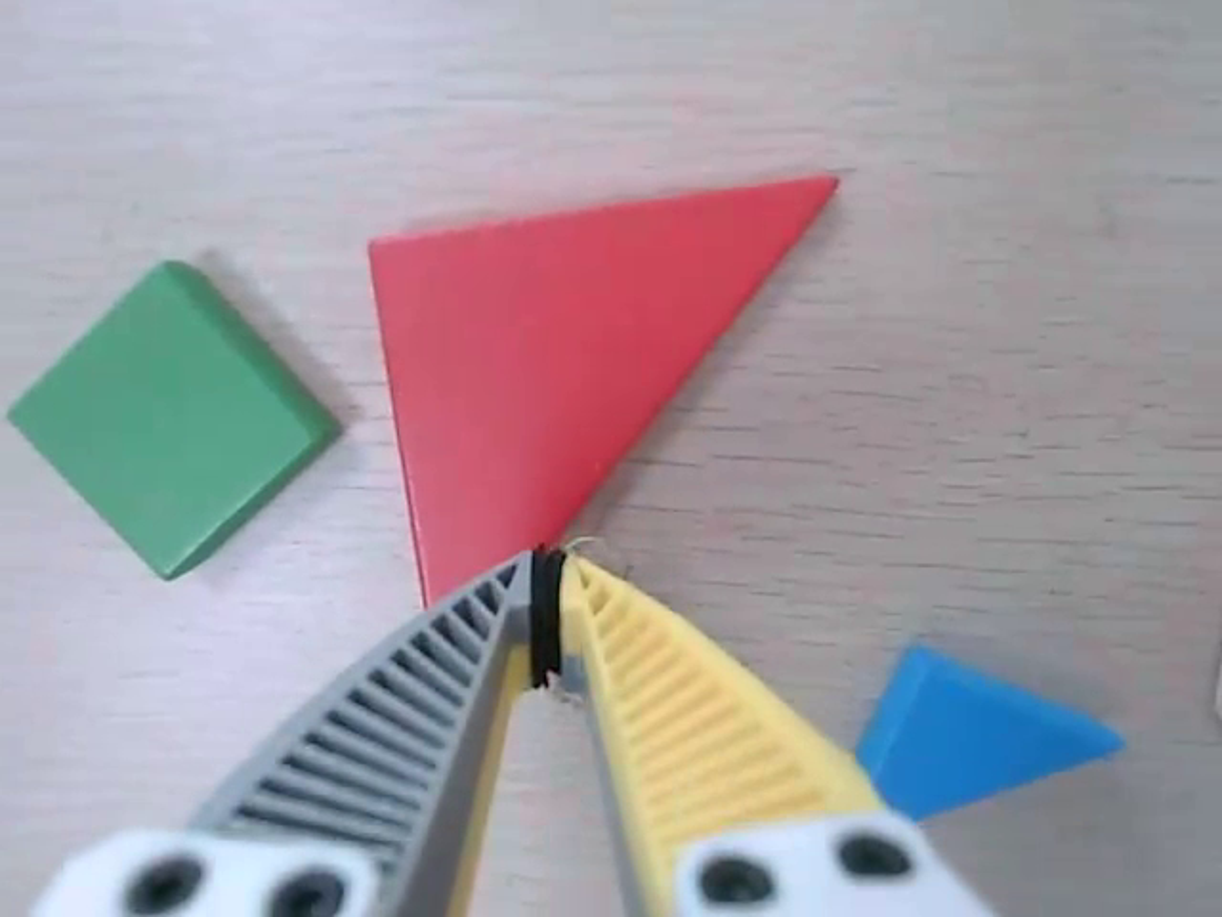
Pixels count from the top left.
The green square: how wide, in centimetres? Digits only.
3.7

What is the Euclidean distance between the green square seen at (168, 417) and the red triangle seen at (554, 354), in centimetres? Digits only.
6.0

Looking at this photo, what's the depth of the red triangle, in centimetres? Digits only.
13.2

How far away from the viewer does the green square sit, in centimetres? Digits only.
13.3

